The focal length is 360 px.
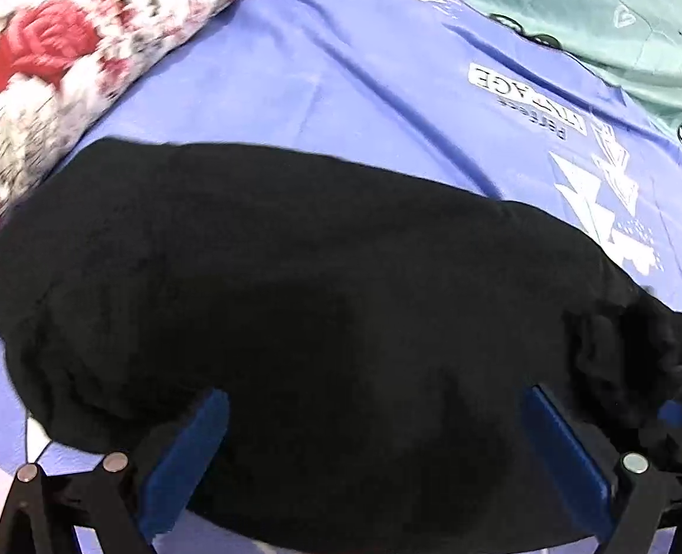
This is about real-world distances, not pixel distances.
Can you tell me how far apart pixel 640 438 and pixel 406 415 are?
0.140 meters

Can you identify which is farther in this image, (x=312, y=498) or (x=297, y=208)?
(x=297, y=208)

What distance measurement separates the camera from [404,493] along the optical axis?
0.128 m

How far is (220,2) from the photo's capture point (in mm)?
260

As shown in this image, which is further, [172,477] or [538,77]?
[538,77]

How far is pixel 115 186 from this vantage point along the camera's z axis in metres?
0.146

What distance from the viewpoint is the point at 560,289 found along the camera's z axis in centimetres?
20.5

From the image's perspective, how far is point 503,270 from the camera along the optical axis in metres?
0.198

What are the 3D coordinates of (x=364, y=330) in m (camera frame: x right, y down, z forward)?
(0.010, 0.024, 0.159)

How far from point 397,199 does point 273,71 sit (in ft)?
0.571

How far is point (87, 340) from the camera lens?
0.386 ft

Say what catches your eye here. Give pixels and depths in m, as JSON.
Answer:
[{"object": "blue patterned sheet", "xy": [351, 63], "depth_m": 0.290}, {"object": "black pants", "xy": [315, 287], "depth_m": 0.162}]

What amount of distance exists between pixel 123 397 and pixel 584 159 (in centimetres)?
47.4

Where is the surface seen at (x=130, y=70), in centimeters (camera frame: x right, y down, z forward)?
(-15.1, -14.4, 19.2)

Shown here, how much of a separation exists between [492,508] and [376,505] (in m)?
0.058

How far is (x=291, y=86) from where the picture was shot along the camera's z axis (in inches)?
10.35

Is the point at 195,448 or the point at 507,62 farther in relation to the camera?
the point at 507,62

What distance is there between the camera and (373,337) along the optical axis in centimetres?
15.9
